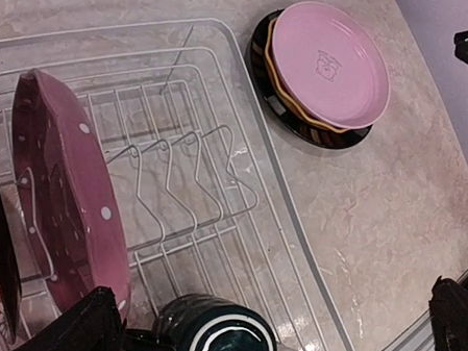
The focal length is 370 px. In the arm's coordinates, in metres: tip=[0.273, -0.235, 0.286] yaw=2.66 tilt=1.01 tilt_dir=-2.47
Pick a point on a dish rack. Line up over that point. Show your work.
Dish rack: pixel (162, 88)
Going straight down, the gripper lands at: (118, 285)
Gap right in the image ≈ 0.027 m
Gap up in the image ≈ 0.220 m
Image right, in the arm's axes = (cos(yaw), sin(yaw)) = (cos(2.66), sin(2.66)) = (-0.886, 0.463)
Image up, in the arm's axes = (-sin(yaw), cos(yaw)) = (-0.463, -0.886)
Move = gap right * image right + gap up * image up = 0.027 * (-0.886, 0.463) + 0.220 * (-0.463, -0.886) = (-0.126, -0.182) m
Target = tip + move = (0.273, -0.235) + (-0.126, -0.182) = (0.147, -0.417) m
Distance to move = sqrt((-0.126)^2 + (-0.182)^2) = 0.221 m
Already lined up (within 0.02 m)? 0.221 >= 0.02, so no
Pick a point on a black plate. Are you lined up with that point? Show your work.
Black plate: pixel (326, 140)
Going straight down, the gripper lands at: (118, 285)
Gap right in the image ≈ 0.243 m
Gap up in the image ≈ 0.188 m
Image right, in the arm's axes = (cos(yaw), sin(yaw)) = (cos(2.66), sin(2.66)) = (-0.886, 0.463)
Image up, in the arm's axes = (-sin(yaw), cos(yaw)) = (-0.463, -0.886)
Move = gap right * image right + gap up * image up = 0.243 * (-0.886, 0.463) + 0.188 * (-0.463, -0.886) = (-0.302, -0.054) m
Target = tip + move = (0.273, -0.235) + (-0.302, -0.054) = (-0.029, -0.289) m
Distance to move = sqrt((-0.302)^2 + (-0.054)^2) = 0.307 m
Lined up (within 0.02 m)? 0.307 >= 0.02, so no
